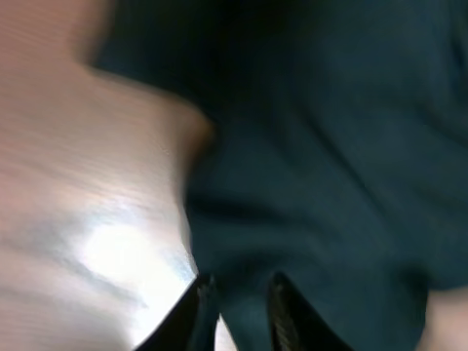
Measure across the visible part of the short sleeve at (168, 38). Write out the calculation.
Physical size ~ 6.3 cm
Endpoints: (113, 17), (214, 55)
Apparent size = sqrt((214 - 113)**2 + (55 - 17)**2) = 108 px
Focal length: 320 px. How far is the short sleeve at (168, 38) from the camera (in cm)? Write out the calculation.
Distance from the camera = focal length * physical size / apparent size = 320 * 6.3 / 108 = 18.7 cm
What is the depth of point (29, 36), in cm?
18.1
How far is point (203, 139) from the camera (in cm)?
21.0
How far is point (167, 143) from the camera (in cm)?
20.6
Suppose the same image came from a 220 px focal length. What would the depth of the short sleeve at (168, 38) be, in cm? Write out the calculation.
Distance from the camera = focal length * physical size / apparent size = 220 * 6.3 / 108 = 12.8 cm
